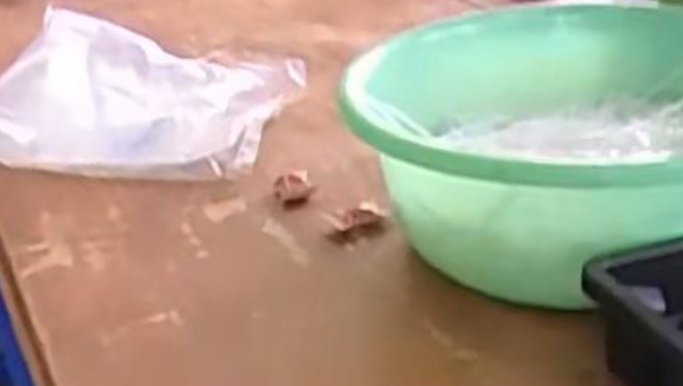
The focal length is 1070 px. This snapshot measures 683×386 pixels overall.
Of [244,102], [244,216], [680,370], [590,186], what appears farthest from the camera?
[244,102]

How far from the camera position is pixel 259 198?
830 millimetres

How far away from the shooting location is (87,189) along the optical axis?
85.2 cm

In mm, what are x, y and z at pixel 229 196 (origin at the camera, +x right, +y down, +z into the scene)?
(-87, 3, 838)

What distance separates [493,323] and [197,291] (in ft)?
0.645

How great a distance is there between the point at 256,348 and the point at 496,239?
157 mm

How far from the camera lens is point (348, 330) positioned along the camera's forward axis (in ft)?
2.074

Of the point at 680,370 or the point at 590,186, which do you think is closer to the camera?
the point at 680,370

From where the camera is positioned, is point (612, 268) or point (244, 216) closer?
point (612, 268)

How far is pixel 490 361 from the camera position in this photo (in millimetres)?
591

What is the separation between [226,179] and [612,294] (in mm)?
390

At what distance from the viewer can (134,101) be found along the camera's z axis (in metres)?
0.922

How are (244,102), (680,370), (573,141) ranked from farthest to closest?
(244,102), (573,141), (680,370)

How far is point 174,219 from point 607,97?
0.336 metres

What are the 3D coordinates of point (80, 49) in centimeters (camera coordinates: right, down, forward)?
(-21.9, -12.1, 91.7)

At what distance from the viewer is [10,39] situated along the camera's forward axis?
124.3cm

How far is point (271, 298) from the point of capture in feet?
2.212

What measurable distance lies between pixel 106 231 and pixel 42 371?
0.166m

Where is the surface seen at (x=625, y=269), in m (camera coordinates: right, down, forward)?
(0.153, 0.041, 0.566)

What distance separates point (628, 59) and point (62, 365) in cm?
46.3

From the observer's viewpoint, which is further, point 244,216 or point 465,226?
point 244,216

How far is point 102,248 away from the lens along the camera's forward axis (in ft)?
2.518

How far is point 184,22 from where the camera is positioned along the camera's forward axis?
4.167ft
